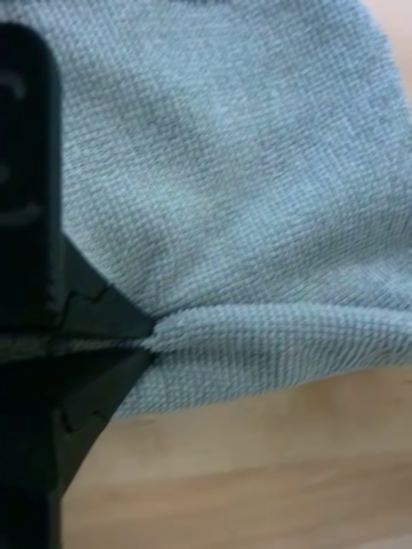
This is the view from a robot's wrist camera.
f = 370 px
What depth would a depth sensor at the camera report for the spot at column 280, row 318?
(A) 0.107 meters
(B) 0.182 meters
(A) 0.107 meters

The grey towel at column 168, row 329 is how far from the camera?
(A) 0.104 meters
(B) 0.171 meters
(A) 0.104 meters

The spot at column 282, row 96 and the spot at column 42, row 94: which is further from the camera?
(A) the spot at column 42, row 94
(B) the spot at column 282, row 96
(B) the spot at column 282, row 96

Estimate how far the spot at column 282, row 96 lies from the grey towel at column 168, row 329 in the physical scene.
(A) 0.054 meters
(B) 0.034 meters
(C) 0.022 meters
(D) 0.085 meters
(D) 0.085 meters

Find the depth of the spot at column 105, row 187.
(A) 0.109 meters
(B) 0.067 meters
(A) 0.109 meters

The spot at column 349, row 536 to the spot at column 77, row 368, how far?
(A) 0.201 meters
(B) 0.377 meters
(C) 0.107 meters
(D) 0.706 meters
(C) 0.107 meters

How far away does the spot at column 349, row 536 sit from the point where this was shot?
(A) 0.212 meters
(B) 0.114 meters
(B) 0.114 meters

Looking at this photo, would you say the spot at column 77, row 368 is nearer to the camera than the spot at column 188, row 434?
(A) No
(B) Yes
(B) Yes

